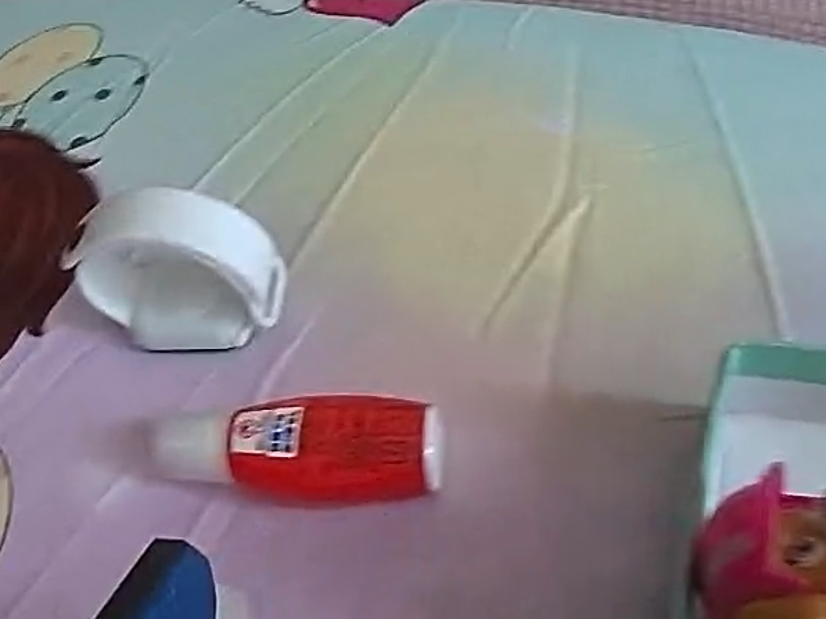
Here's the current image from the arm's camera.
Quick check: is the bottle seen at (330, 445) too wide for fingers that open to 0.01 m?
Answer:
yep
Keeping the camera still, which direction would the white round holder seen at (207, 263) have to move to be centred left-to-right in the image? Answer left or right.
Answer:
right
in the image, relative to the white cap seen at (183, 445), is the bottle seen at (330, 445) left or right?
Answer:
right
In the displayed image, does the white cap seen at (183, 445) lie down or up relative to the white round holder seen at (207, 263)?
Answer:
down
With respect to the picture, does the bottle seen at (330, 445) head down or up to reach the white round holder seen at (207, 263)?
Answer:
up
